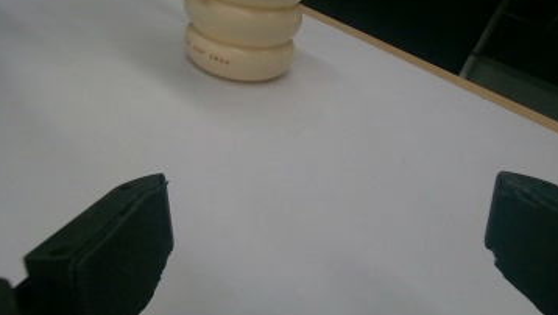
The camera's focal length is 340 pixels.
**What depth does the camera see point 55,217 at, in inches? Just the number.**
6.7

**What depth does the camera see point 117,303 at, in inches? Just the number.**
2.7

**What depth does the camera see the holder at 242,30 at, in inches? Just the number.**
10.9

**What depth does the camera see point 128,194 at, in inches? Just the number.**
3.2

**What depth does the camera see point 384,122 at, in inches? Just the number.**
11.9

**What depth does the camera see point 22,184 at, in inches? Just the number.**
7.2

